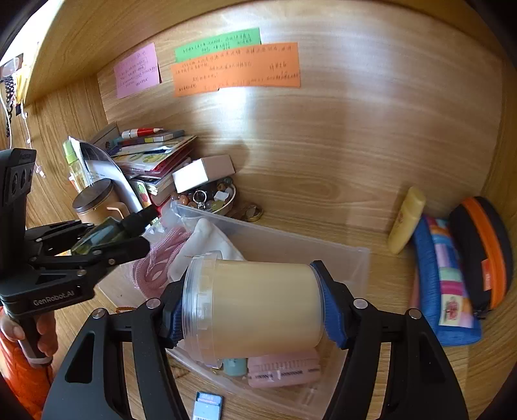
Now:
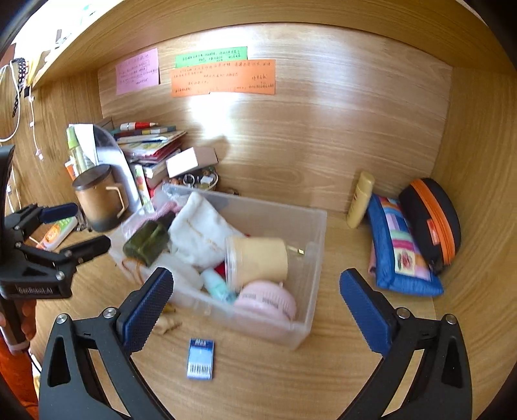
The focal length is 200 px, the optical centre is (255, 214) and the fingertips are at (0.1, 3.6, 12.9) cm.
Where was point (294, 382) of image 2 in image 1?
out of view
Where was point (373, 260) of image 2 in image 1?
[416, 300]
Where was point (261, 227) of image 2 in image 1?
[286, 261]
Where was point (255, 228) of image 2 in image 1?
[280, 260]
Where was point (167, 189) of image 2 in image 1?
[174, 209]
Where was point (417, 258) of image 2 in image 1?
[464, 304]
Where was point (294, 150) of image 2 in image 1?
[327, 157]
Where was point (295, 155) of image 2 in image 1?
[329, 164]
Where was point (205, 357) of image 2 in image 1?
[211, 412]
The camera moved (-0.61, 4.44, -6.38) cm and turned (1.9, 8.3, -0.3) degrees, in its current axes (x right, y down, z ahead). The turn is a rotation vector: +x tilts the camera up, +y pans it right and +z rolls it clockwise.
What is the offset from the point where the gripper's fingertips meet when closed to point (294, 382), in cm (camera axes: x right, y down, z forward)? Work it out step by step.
In image 1: out of view, so can't triangulate
Depth ≈ 15.1 cm
Right of the camera ≈ 4.1 cm
Down from the camera ≈ 17.4 cm
From the fingertips = (right, down, depth) − fingertips = (4.1, 17.4, 15.1) − (0.1, 3.6, 12.9) = (4.0, 13.8, 2.2) cm
Would the fingertips close on that exact spot? no
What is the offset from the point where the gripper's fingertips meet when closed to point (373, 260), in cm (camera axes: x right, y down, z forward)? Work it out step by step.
In image 1: (416, 300)
Lens distortion: too large to triangulate
Depth ≈ 25.7 cm
Right of the camera ≈ 17.8 cm
Down from the camera ≈ 6.8 cm
From the fingertips = (right, down, depth) − fingertips = (17.8, 6.8, 25.7) − (0.1, 3.6, 12.9) = (17.7, 3.2, 12.8) cm
Would the fingertips close on that exact spot? no
